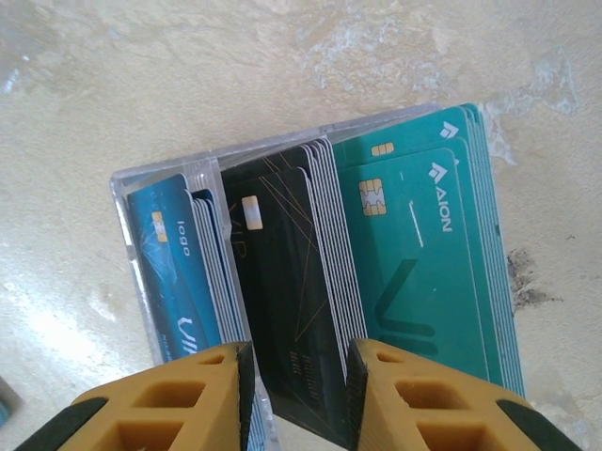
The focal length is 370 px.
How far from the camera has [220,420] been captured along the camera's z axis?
2.50 inches

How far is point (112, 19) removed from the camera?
154mm

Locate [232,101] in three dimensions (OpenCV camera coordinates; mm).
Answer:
(-29, -52, 160)

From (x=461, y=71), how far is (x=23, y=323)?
0.735 feet

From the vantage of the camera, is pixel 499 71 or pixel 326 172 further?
pixel 499 71

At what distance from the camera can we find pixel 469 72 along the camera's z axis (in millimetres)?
167

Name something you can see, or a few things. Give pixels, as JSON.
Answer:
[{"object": "clear tray", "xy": [120, 188]}]

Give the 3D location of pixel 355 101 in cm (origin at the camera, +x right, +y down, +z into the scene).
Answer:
(2.5, -5.4, 16.4)

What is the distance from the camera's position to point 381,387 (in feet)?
0.223

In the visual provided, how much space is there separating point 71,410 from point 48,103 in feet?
0.463

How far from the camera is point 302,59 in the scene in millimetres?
161

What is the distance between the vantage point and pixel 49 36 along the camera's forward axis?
152mm

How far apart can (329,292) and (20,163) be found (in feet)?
0.470

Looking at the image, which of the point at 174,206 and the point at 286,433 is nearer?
the point at 174,206

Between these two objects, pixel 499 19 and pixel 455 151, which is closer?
pixel 455 151

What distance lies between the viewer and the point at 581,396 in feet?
0.600

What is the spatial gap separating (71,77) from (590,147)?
23.5 cm

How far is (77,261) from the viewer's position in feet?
0.524
